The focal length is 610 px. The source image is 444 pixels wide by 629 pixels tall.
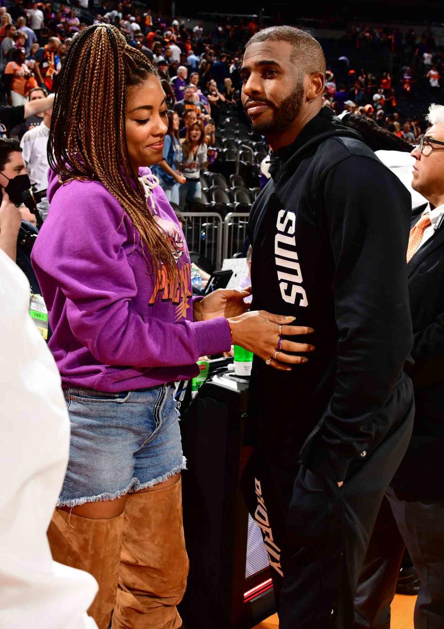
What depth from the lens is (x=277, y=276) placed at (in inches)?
57.1

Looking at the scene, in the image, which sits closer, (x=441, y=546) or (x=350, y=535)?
(x=350, y=535)

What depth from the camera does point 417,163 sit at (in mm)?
2135

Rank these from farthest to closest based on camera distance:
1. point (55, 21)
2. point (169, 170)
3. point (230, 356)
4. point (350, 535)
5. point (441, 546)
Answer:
point (55, 21)
point (169, 170)
point (230, 356)
point (441, 546)
point (350, 535)

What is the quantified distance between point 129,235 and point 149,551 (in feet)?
2.69

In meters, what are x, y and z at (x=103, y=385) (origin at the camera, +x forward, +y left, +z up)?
(1.38, 0.27, -0.16)

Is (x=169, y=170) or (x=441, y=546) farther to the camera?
(x=169, y=170)

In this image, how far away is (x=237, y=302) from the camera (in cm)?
177

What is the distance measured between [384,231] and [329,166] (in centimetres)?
19

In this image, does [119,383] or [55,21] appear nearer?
[119,383]

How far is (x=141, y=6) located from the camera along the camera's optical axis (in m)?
21.4

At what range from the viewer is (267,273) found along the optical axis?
1.49 meters

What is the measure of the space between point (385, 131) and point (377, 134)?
0.32ft

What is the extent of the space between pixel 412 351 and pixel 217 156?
9.79 metres

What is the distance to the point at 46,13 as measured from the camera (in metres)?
13.6

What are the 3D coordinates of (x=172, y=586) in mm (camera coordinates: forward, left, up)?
(1627, 132, -726)

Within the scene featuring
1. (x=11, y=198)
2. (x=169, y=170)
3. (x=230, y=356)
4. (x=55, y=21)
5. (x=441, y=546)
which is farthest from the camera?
(x=55, y=21)

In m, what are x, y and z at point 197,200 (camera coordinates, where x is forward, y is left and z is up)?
(7.79, 0.32, 1.45)

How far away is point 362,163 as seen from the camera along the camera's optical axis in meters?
1.28

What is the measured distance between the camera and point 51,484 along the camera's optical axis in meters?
0.47

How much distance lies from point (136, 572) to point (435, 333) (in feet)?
3.62

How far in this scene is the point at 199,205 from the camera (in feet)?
22.5

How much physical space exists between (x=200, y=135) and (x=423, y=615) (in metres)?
7.38
